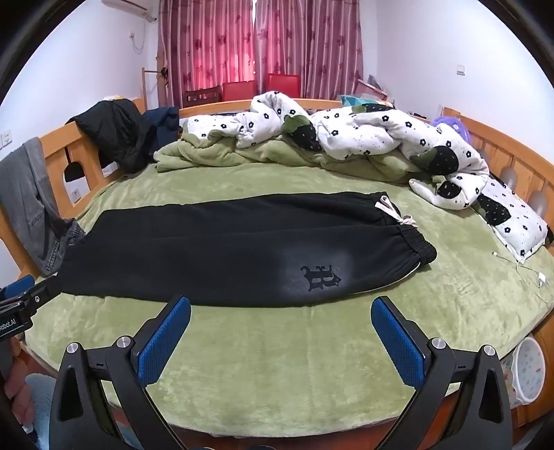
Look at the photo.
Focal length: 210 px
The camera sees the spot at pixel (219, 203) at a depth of 591 millimetres.
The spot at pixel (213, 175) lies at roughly 782 millimetres from the camera.
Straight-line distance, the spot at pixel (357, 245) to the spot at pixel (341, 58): 2546 millimetres.
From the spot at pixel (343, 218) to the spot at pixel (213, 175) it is 530 millimetres.
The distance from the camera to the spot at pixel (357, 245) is 425 millimetres.
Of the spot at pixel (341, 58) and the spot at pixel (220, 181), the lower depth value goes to the spot at pixel (220, 181).
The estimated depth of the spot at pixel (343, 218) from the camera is 522 millimetres.
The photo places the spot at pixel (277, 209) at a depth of 566 millimetres.
